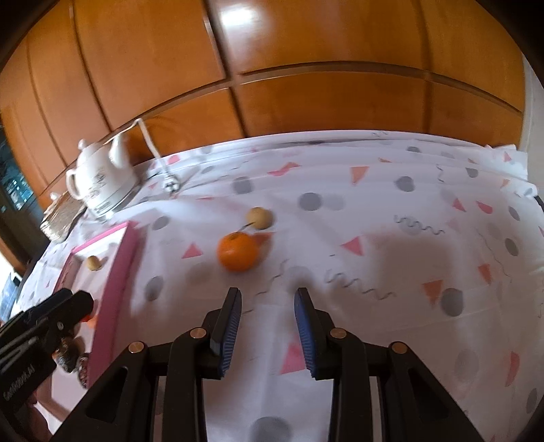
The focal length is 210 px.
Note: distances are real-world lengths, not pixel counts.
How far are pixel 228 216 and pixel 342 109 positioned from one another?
29.1 cm

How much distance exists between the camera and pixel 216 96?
340 mm

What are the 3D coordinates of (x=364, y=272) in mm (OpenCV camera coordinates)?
(89, 32, 175)

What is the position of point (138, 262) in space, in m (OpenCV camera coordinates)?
(-0.171, 0.033, 0.240)

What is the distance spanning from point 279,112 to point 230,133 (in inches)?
4.47

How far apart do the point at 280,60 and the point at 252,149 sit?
0.189 m

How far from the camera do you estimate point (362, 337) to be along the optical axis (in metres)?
0.136

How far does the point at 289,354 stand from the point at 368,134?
1.225ft

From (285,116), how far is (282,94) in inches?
1.82

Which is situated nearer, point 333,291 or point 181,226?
point 333,291

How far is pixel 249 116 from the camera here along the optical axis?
0.368 m

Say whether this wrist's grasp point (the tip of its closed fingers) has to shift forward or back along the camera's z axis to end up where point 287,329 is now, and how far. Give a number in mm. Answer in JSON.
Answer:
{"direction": "forward", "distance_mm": 26}

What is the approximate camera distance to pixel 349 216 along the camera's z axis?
0.748 ft

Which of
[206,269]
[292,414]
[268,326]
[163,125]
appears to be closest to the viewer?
[292,414]

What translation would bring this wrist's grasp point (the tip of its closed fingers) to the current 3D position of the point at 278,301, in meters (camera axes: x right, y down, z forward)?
(0.009, 0.019, 0.045)

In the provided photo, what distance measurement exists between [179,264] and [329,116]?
35.9 cm

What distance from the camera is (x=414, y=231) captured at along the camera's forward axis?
0.192 metres

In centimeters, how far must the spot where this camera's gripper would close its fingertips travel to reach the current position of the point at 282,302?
5.0

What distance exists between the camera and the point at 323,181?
265 mm

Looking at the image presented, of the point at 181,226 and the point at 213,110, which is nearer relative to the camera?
the point at 181,226

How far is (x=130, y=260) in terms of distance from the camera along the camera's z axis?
24.2cm

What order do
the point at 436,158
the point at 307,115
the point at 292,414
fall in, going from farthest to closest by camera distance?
the point at 307,115 → the point at 436,158 → the point at 292,414

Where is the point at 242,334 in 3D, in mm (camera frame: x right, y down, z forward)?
(-20, 80, 158)

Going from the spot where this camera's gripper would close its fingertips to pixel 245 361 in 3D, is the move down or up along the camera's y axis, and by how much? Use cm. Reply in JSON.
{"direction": "down", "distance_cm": 5.9}

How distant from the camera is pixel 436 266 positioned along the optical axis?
6.15 inches

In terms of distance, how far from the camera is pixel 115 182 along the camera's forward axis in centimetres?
35.9

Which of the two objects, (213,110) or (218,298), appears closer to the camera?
(218,298)
